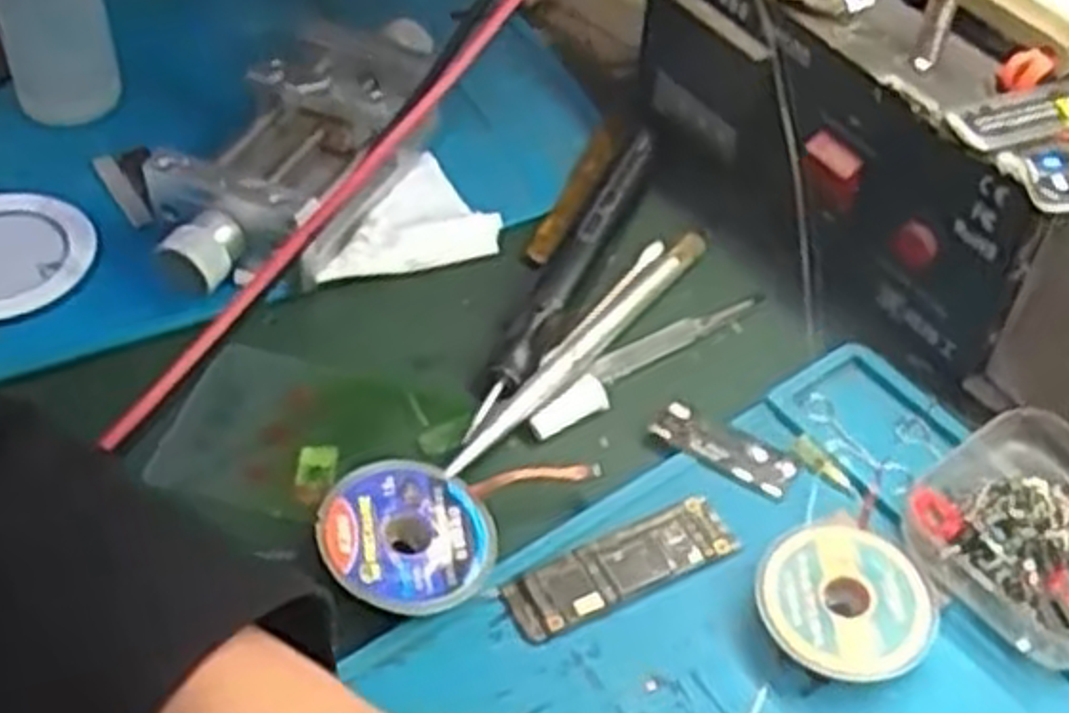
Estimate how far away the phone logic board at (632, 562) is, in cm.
34.8
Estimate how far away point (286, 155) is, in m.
0.430
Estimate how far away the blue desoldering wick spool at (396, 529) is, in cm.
34.6
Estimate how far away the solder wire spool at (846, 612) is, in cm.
33.9
